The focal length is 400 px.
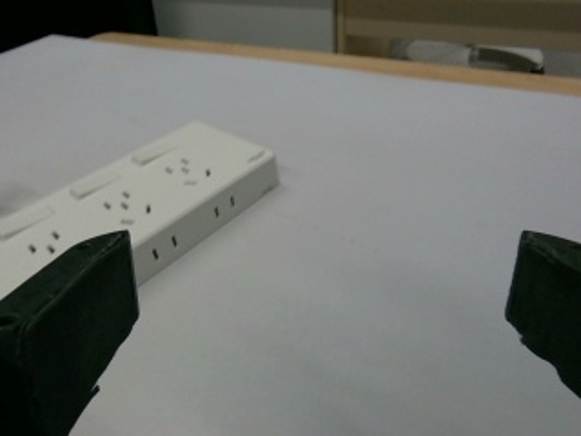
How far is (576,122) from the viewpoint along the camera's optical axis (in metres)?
0.300

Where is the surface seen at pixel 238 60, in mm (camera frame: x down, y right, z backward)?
(-186, -61, -464)

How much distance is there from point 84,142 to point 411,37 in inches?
51.97

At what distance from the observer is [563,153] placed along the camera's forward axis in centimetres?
27.0

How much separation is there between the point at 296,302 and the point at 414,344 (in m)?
0.056

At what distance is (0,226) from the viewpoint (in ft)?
0.711

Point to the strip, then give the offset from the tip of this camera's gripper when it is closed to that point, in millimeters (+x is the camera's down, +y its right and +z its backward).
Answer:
(118, 208), offset (-12, -104, -109)

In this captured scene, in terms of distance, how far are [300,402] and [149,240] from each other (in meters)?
0.110

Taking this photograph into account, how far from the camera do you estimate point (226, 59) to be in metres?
0.475

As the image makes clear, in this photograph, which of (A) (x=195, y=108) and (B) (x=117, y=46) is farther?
(B) (x=117, y=46)

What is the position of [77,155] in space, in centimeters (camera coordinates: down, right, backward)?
(-5.2, -17.7, -32.3)

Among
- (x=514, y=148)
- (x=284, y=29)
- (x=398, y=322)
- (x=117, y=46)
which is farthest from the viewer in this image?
(x=284, y=29)

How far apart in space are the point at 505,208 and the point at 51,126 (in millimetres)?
389

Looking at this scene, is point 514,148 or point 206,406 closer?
point 206,406

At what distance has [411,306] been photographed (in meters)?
0.185

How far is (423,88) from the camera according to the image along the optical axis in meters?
0.369

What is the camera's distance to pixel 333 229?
0.754 ft

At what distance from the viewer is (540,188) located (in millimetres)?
244
